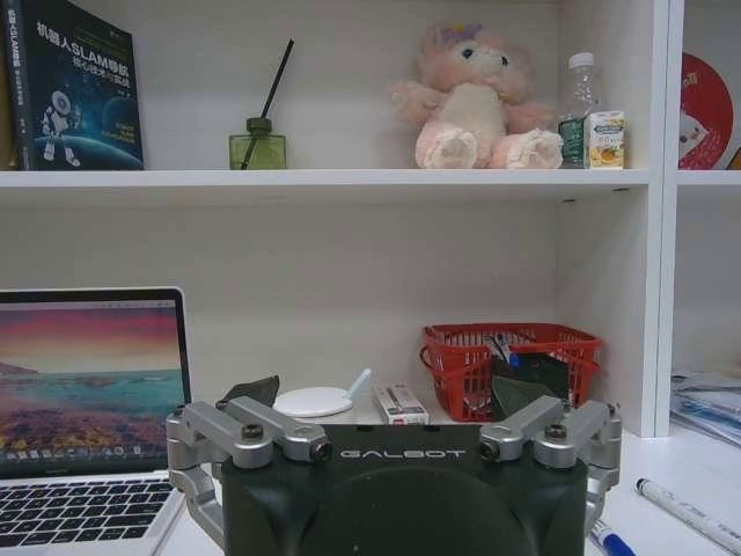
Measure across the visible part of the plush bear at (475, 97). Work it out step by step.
Real size ~ 22.0 cm
Opposite edges: (391, 97), (527, 97)
Size in pixels = 527 - 391 = 136 px
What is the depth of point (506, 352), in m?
0.593
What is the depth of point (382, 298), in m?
0.789
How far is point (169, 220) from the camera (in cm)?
75.8
